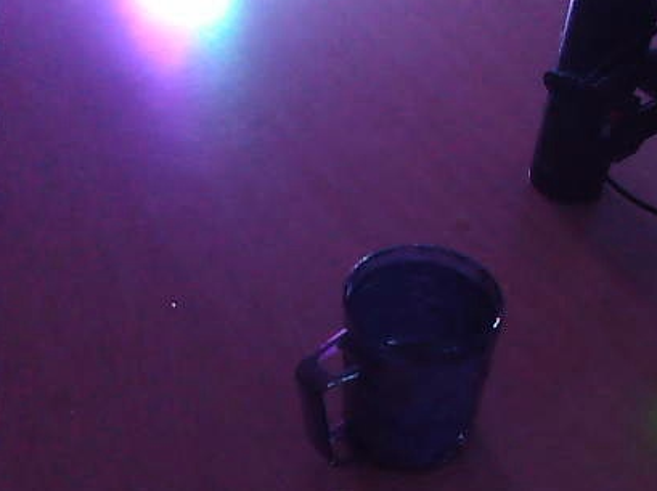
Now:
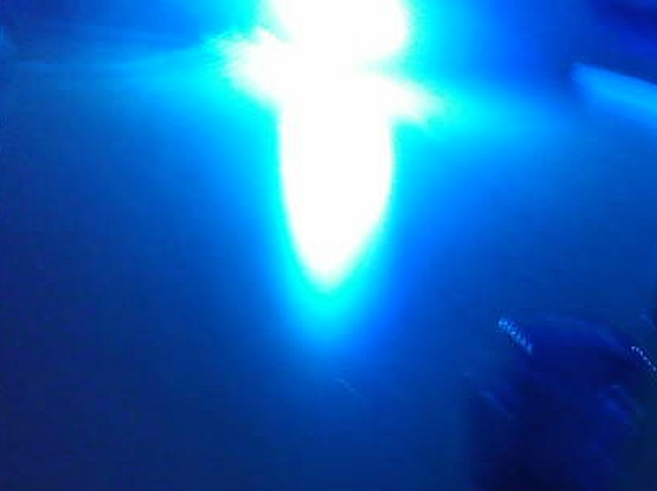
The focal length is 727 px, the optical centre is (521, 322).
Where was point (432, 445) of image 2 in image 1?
[246, 361]
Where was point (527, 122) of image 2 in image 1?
out of view
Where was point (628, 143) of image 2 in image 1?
out of view
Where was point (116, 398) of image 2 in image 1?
out of view
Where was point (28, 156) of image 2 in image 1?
out of view
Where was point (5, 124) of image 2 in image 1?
out of view
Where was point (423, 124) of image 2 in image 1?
out of view
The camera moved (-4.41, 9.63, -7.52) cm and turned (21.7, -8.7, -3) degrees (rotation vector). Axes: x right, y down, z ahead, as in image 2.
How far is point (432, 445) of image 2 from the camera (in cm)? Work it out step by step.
Match in image 1: (246, 361)
Lens distortion: small
Corrected for the turn = (246, 361) rotated by (-21.7, 8.7, 3) degrees = (339, 636)
Parallax in y = 636 - 445 = 191 px
Pixels from centre = 636 - 322 = 314 px
Depth = (focal length * move down - pixels from centre * move ahead) / parallax = (727 * 9.63 - 314 * (-7.52)) / 191 = (7001.01 - (-2361.28)) / 191 = 9362.29 / 191 = 49.0 cm
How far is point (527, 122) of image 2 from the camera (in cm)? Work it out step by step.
Match in image 1: out of view, so can't triangulate
Depth: about 160.5 cm
